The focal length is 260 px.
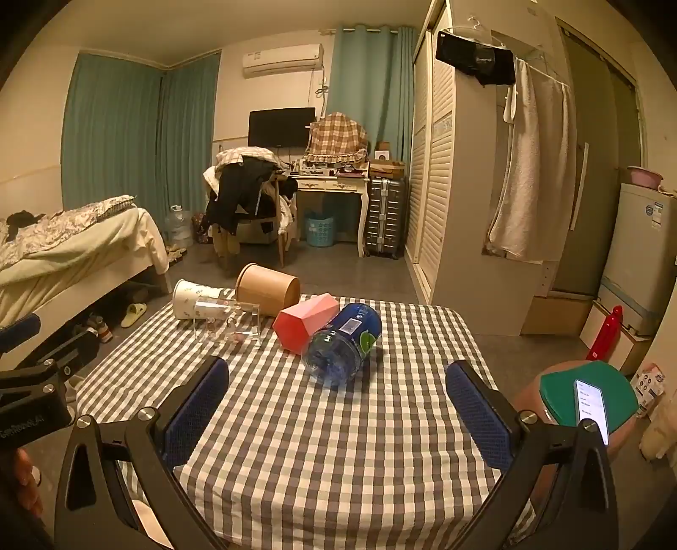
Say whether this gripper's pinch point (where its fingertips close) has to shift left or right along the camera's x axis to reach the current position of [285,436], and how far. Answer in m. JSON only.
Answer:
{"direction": "left", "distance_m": 0.054}

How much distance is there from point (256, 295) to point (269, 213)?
60.59 inches

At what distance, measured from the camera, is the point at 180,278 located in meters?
1.74

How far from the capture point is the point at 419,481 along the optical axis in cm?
17.9

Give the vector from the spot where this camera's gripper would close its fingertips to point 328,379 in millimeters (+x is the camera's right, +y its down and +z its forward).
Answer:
(-12, 74, 163)

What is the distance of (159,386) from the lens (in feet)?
0.85

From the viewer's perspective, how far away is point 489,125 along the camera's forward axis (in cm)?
83.2

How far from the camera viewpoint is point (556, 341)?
3.777 feet

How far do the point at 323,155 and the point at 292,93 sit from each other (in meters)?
0.87

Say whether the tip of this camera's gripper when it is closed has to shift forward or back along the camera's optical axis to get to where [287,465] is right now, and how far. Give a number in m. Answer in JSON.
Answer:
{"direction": "forward", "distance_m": 0.066}

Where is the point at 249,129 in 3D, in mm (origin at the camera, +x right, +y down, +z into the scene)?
(-953, -1660, 2316)

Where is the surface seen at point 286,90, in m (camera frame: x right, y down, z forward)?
(-0.547, -2.045, 2.151)

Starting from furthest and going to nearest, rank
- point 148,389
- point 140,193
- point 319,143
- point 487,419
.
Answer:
point 140,193, point 319,143, point 148,389, point 487,419

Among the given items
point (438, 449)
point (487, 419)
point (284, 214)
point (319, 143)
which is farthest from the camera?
point (319, 143)

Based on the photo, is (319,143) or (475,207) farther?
(319,143)

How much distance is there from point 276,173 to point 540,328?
1.98 m

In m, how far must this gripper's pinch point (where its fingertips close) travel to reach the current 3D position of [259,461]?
0.16

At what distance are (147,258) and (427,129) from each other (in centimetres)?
200.8

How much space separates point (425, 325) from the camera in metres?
0.42

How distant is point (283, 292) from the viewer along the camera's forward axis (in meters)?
0.39

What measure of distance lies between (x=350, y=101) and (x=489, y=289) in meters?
2.19

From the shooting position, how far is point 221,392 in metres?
0.10

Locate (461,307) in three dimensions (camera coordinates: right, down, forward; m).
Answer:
(0.614, 0.115, 1.194)

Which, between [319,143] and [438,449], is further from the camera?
[319,143]

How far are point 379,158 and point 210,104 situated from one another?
2.16 m

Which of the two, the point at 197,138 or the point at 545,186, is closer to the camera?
the point at 545,186

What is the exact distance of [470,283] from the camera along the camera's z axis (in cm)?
113.7
